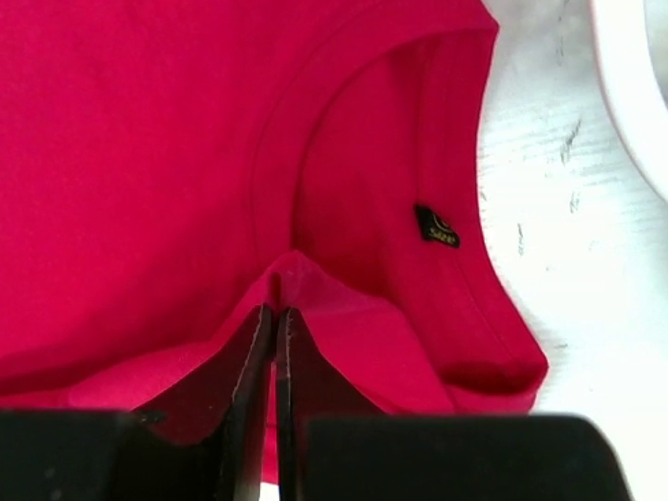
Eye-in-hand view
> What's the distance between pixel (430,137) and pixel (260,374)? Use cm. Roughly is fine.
14 centimetres
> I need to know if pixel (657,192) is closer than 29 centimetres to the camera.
yes
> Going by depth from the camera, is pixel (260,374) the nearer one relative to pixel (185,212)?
yes
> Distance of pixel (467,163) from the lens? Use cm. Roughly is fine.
21 centimetres
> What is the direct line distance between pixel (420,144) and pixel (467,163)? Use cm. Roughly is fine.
2 centimetres
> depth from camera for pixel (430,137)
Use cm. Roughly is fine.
21 centimetres
